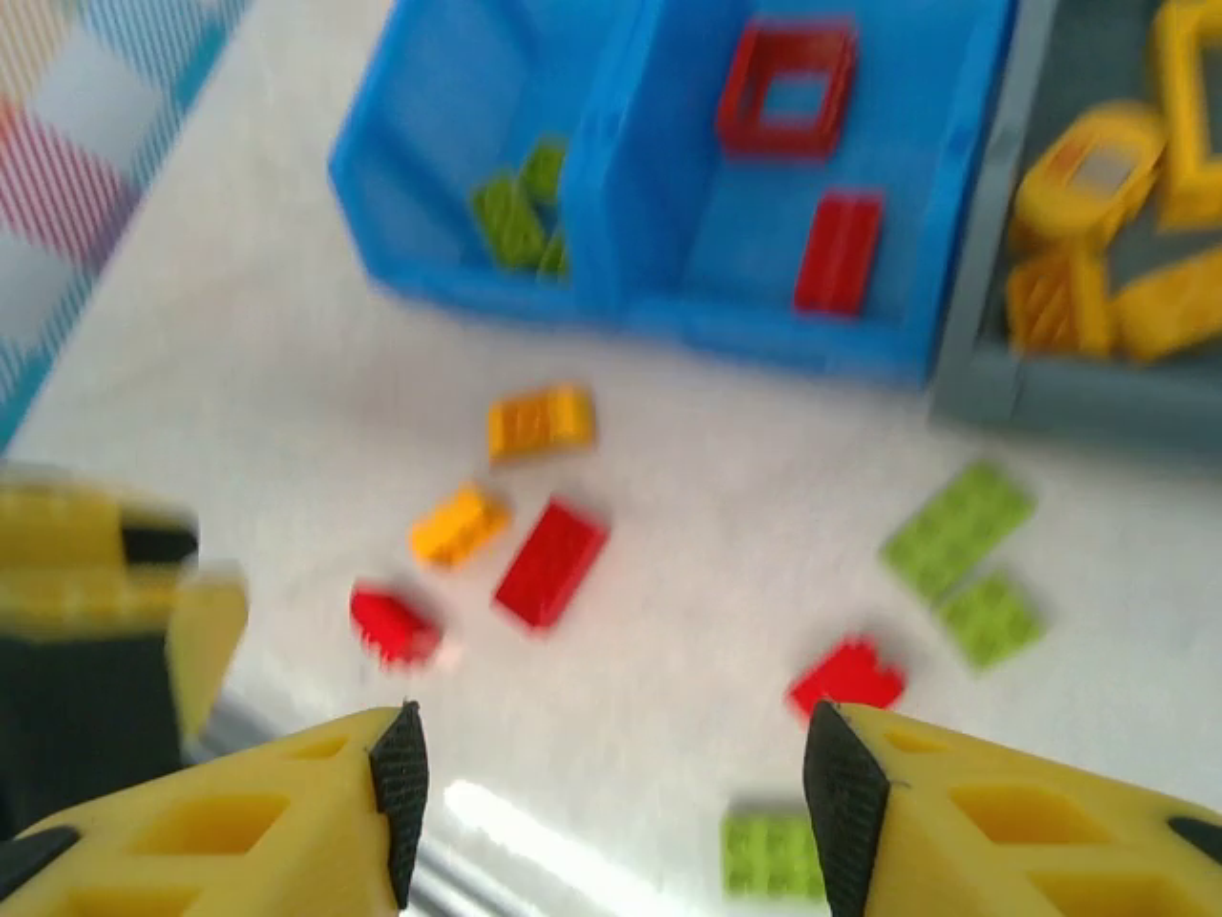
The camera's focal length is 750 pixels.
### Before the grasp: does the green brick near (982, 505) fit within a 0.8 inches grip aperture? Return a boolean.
false

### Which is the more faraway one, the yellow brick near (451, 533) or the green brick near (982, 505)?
the yellow brick

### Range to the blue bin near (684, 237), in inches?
15.9 inches

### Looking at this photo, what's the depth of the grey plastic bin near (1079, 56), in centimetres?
37.0 centimetres

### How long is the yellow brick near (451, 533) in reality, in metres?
0.050 metres

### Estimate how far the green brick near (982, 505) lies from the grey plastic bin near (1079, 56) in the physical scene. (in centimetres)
23.5 centimetres

